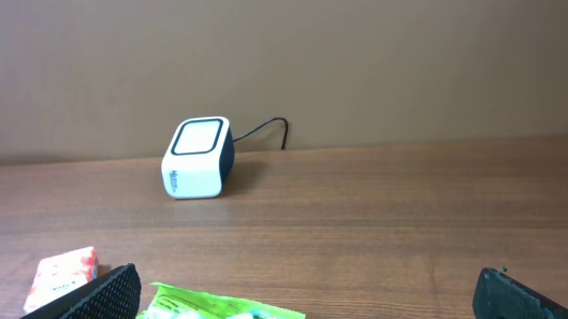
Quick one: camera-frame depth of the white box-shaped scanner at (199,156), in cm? 50.2 centimeters.
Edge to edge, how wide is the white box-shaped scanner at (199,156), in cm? 10.3 centimeters.
